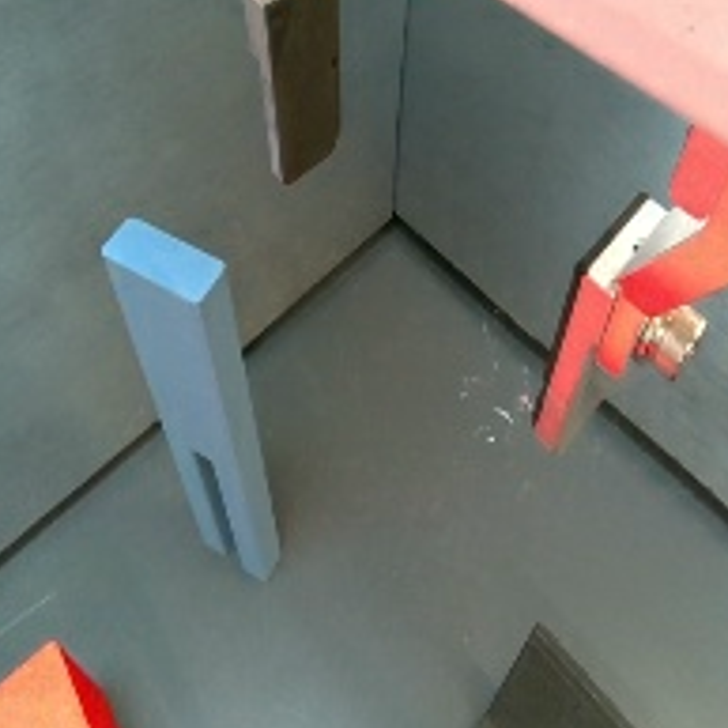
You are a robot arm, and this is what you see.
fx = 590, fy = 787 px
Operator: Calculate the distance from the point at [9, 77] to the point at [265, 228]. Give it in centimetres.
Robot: They're about 14.0 cm apart.
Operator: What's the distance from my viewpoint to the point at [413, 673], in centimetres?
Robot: 27.1 cm, roughly.
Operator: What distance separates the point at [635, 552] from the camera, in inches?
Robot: Estimated at 11.7 in.
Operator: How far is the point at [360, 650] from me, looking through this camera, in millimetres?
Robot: Close to 277 mm.
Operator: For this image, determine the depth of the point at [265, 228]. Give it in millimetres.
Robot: Its depth is about 363 mm.
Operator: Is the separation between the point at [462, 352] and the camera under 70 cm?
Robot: yes
